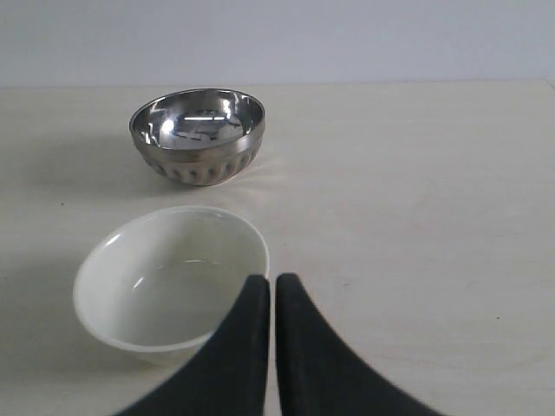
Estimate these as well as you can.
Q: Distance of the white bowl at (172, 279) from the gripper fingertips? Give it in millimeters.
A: approx. 240 millimeters
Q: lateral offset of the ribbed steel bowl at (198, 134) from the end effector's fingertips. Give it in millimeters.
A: left 81 millimeters
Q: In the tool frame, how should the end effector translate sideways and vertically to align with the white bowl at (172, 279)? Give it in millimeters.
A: left 80 millimeters, down 115 millimeters
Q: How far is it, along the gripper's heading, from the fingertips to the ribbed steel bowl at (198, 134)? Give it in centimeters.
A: approx. 36.0 centimeters
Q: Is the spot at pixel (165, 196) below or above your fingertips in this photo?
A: above
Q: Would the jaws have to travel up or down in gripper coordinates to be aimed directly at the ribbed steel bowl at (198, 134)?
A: down
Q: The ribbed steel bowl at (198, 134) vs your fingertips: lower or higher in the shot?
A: higher
